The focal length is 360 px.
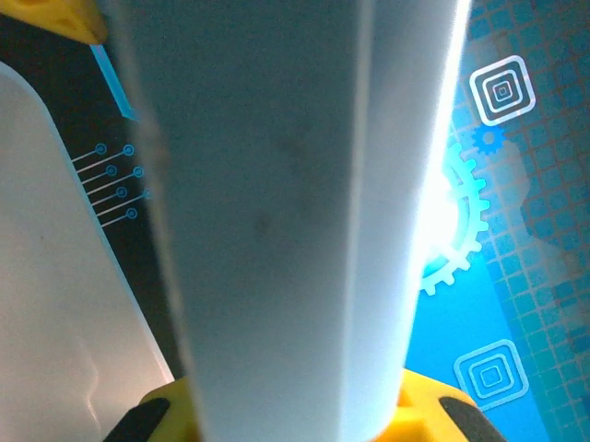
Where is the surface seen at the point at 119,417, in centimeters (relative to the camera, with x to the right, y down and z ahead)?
(-15.4, 16.8, 31.1)

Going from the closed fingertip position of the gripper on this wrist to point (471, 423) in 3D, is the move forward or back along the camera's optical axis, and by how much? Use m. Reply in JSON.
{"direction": "back", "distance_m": 0.038}

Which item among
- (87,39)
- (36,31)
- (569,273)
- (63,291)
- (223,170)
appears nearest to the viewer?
(223,170)

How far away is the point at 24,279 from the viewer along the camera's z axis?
29.6 centimetres

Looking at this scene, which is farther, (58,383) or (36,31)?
(36,31)

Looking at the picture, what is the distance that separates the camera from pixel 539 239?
1.986ft

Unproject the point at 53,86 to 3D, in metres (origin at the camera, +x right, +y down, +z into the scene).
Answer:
(-0.374, -0.213, 0.548)

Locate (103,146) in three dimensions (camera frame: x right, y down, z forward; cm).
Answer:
(-30.2, -12.2, 56.2)

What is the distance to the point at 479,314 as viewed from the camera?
62.0 centimetres

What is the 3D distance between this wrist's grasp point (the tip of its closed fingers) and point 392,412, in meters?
0.038

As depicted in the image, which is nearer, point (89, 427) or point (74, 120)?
point (89, 427)

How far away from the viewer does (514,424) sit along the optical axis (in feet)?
2.119

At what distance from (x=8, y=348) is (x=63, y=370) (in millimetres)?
47

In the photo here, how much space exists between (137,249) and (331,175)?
0.603m

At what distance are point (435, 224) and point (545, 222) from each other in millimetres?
187

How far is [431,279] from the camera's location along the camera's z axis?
0.611 metres

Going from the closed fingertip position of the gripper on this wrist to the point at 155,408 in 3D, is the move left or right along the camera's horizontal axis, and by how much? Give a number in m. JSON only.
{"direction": "left", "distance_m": 0.025}

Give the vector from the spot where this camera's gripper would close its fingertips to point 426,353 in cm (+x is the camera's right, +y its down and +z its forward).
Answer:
(22.6, 19.0, 53.5)

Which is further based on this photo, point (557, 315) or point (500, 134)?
point (557, 315)

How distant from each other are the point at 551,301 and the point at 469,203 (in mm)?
230

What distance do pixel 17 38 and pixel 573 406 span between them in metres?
1.106

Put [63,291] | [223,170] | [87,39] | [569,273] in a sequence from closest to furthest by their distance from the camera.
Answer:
[223,170] < [87,39] < [63,291] < [569,273]

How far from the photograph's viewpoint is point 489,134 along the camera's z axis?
0.581 m

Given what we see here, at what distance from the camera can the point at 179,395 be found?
0.209ft

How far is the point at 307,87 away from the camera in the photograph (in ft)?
0.134

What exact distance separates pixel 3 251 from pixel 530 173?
0.702 m

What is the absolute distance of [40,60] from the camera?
0.543 m
